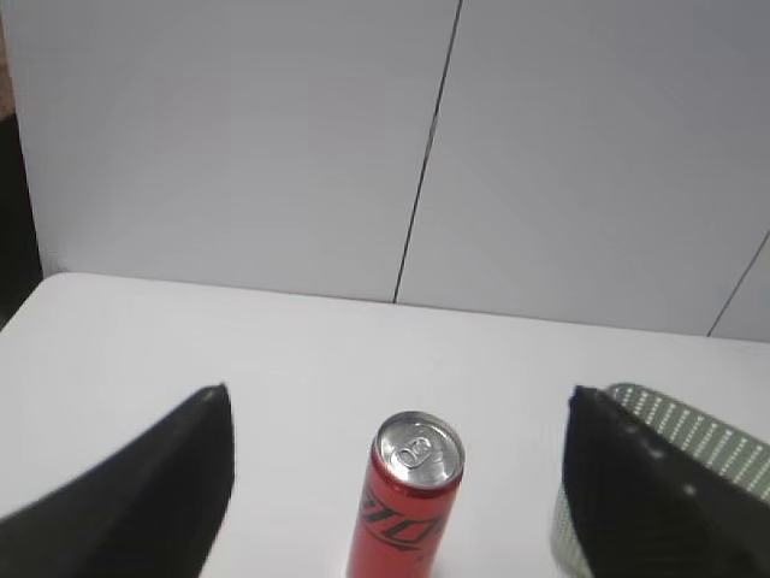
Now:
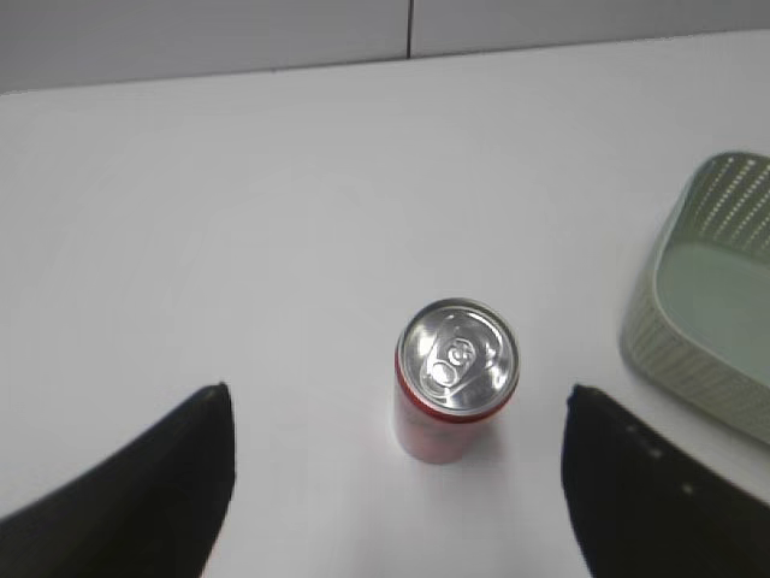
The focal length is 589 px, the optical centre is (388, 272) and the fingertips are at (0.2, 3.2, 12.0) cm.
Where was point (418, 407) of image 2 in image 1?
[386, 483]
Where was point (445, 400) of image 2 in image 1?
[409, 478]
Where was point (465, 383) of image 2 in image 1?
[423, 467]
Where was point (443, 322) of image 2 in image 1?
[410, 426]
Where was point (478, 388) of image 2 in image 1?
[432, 473]
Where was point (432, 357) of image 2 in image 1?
[400, 447]
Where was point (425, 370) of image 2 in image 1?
[395, 455]
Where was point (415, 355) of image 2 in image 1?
[388, 445]
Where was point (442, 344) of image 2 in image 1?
[408, 439]
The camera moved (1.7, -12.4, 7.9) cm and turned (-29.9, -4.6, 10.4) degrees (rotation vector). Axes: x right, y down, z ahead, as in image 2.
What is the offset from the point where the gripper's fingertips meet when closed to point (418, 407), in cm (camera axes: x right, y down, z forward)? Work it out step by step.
Same point in image 1: (386, 483)
Lens distortion: small
Corrected for the turn = (386, 483) rotated by (29.9, 4.6, -10.4) degrees = (442, 160)
Disparity in y = 160 - 407 = -247 px
Pixels from centre = 160 - 272 = -112 px
Depth = (focal length × move down - pixels from centre × move ahead) / disparity = (589 × (-12.4) - (-112) × 7.9) / (-247) = (-7303.6 - (-884.8)) / (-247) = -6418.8 / (-247) = 26.0 cm
Right of the camera = (x - centre x) × depth / focal length = (418 - 388) × 26.0 / 589 = 1.3 cm
Down from the camera = (y - centre y) × depth / focal length = (407 - 272) × 26.0 / 589 = 6.0 cm
Offset = (right, down, depth) - fingertips = (1.3, 6.0, 26.0) - (0.2, 3.2, 12.0) = (1.1, 2.8, 14.0) cm
Between the fingers? no
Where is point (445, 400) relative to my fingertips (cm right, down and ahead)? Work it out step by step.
Same point in image 1: (409, 478)
Lens distortion: small
Corrected for the turn = (409, 478) rotated by (29.9, 4.6, -10.4) degrees = (464, 152)
Disparity in y = 152 - 400 = -248 px
Pixels from centre = 152 - 272 = -120 px
Depth = (focal length × move down - pixels from centre × move ahead) / disparity = (589 × (-12.4) - (-120) × 7.9) / (-248) = (-7303.6 - (-948)) / (-248) = -6355.6 / (-248) = 25.6 cm
Right of the camera = (x - centre x) × depth / focal length = (445 - 388) × 25.6 / 589 = 2.5 cm
Down from the camera = (y - centre y) × depth / focal length = (400 - 272) × 25.6 / 589 = 5.6 cm
Offset = (right, down, depth) - fingertips = (2.5, 5.6, 25.6) - (0.2, 3.2, 12.0) = (2.3, 2.4, 13.6) cm
Between the fingers? no
